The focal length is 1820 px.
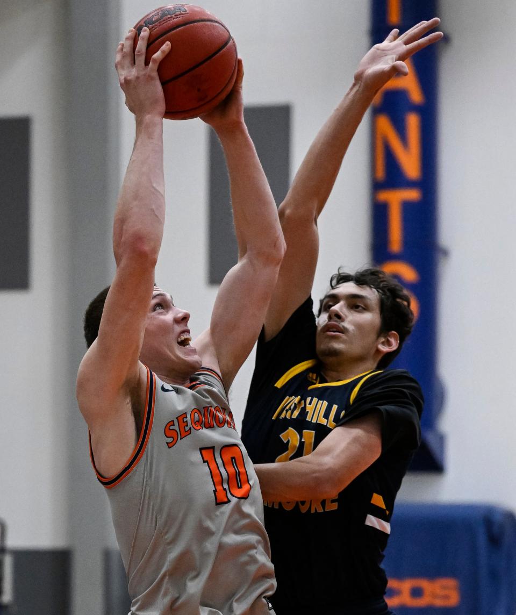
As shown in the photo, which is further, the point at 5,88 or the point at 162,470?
the point at 5,88

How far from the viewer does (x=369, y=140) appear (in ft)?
42.8

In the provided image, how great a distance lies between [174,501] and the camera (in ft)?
14.9

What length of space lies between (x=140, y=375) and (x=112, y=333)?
349 millimetres

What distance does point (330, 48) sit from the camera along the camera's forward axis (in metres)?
13.4

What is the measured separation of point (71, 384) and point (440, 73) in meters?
3.48

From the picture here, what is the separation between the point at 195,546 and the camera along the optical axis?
14.8 ft

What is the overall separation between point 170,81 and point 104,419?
1.02m

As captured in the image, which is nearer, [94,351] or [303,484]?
[94,351]

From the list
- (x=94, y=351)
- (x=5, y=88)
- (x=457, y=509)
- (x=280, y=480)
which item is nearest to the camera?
(x=94, y=351)

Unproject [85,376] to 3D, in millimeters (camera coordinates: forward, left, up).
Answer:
(4383, 415, -165)

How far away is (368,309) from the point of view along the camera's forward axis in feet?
20.8

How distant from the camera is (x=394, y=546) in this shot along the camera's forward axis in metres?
11.6

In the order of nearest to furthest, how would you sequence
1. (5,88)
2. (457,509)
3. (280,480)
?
(280,480), (457,509), (5,88)

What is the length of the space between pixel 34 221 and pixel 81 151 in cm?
80

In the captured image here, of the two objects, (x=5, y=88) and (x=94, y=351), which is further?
(x=5, y=88)

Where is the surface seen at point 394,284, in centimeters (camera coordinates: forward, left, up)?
(655, -49, 8)

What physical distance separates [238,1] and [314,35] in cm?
71

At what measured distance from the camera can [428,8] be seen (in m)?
12.8

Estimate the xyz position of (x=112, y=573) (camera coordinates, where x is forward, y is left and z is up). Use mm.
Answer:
(12469, 1000, -1825)

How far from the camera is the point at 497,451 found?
41.3ft

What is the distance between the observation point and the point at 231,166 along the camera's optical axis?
548cm

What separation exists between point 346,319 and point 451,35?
733 cm
